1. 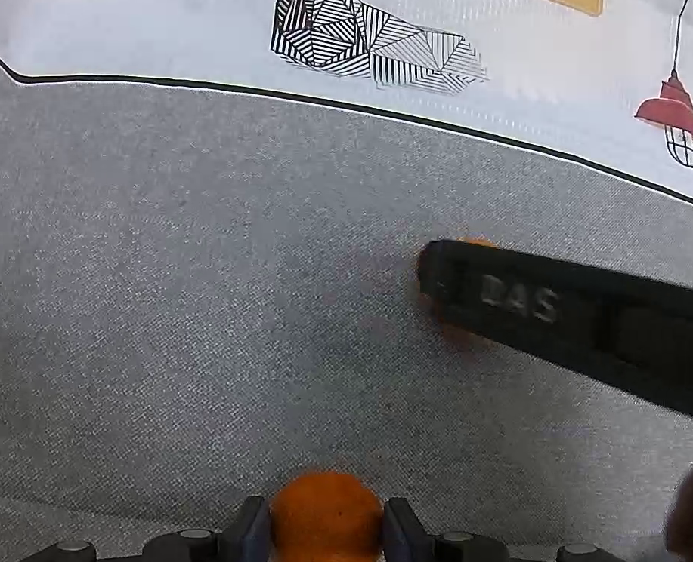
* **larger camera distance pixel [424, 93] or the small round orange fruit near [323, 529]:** pixel [424, 93]
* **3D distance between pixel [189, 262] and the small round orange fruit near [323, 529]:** 12.1 cm
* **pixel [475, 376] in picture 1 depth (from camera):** 21.6 cm
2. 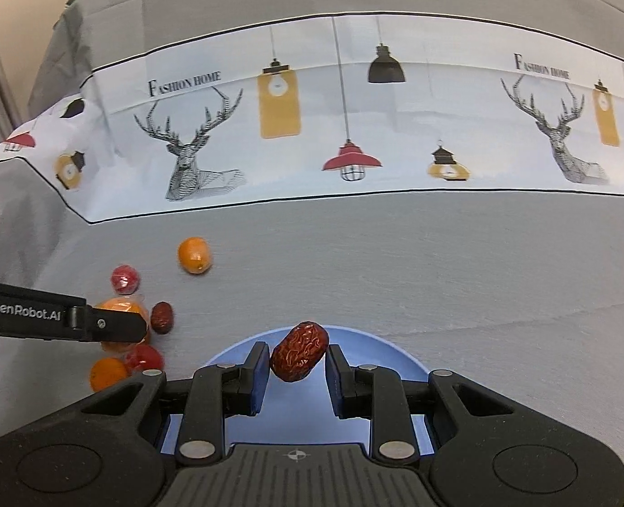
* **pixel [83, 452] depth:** 4.4 cm
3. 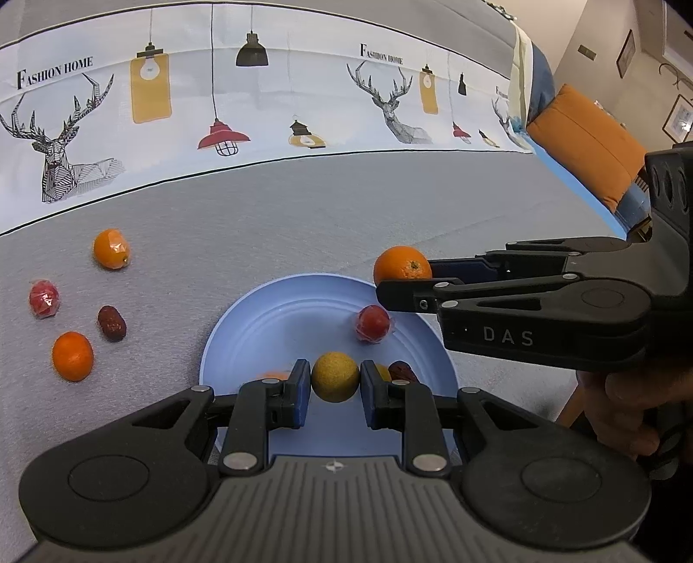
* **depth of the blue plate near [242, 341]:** 23.8 cm
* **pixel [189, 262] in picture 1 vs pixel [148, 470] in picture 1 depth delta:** 4.5 cm
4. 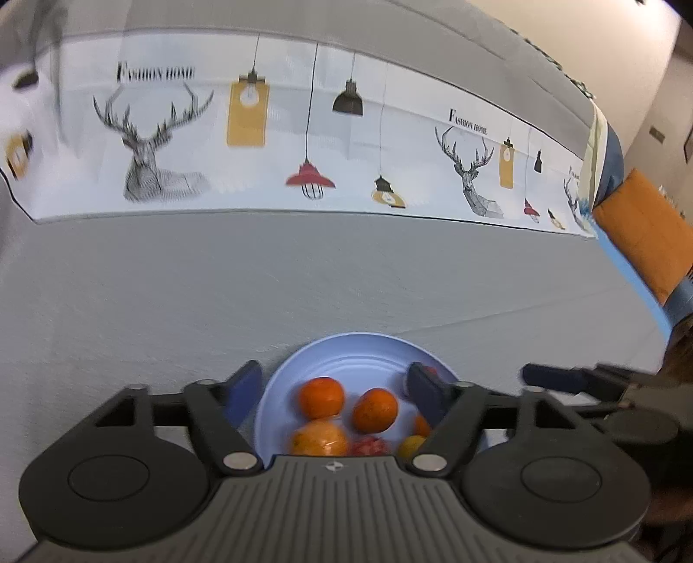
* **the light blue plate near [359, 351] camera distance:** 28.6 cm
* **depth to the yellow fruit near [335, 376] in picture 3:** 13.6 cm
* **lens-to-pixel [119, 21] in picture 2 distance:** 41.6 cm
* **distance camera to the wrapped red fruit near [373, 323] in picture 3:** 26.2 cm
